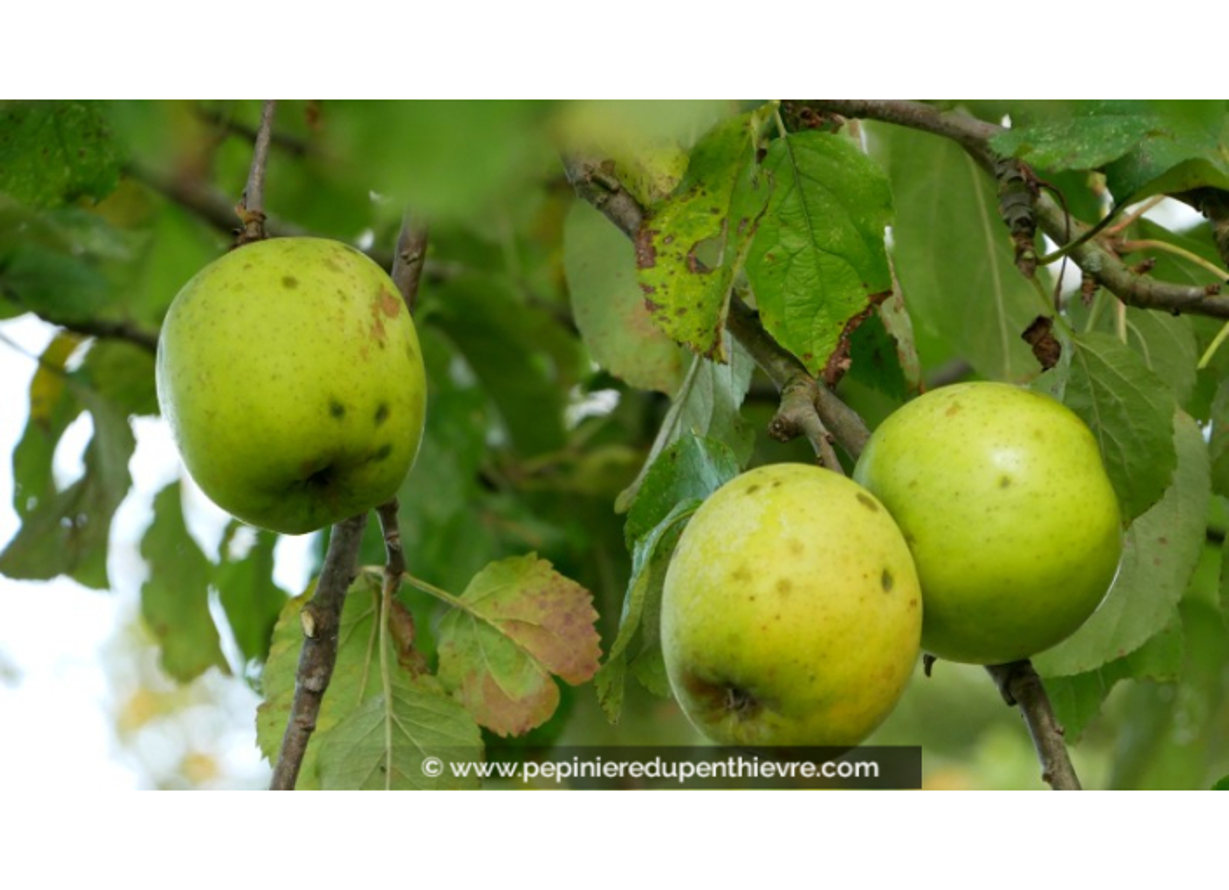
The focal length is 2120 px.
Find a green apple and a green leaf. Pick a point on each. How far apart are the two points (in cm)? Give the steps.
Green apple: at (294, 384), depth: about 51.2 cm
Green leaf: at (653, 557), depth: about 54.1 cm
Gap across the image: about 9.7 cm
Depth gap = 54.1 - 51.2 = 2.9 cm
Distance = sqrt(gap across the image^2 + depth gap^2) = sqrt(9.7^2 + 2.9^2) = 10.1 cm
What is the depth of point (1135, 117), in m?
0.542
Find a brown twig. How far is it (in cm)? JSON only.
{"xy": [831, 412], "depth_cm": 56.5}
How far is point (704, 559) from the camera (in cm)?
48.5
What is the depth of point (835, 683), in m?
0.477
